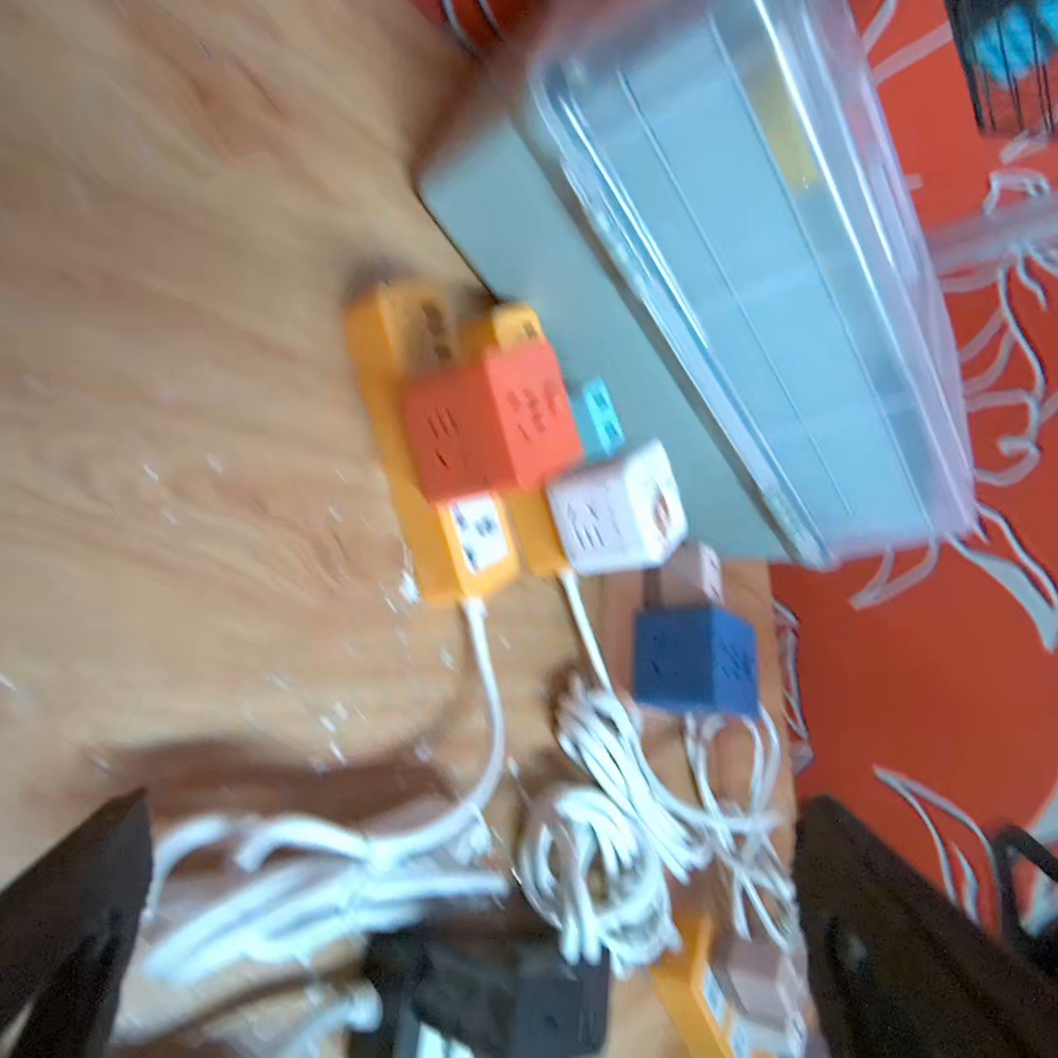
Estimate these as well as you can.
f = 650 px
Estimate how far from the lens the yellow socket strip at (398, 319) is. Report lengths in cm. 33 cm
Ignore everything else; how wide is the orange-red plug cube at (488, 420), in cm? 8 cm
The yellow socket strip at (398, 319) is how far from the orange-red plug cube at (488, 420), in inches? 3 in
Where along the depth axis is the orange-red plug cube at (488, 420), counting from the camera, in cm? 29 cm
